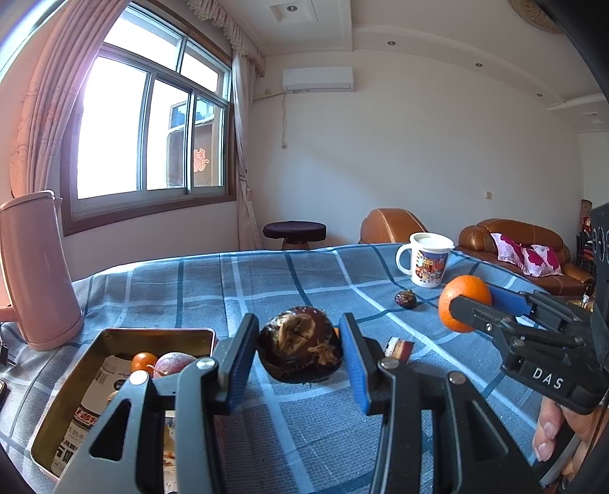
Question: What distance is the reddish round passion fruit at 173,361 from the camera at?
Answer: 0.17 m

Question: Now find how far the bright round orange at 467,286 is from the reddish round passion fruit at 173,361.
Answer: 0.24 m

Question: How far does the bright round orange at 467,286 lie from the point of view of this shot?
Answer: 0.14 m

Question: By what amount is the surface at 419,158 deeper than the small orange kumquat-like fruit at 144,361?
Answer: 1.95 m

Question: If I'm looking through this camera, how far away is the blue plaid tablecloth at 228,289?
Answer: 0.38 m

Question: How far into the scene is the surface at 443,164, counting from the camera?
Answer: 2.08 m

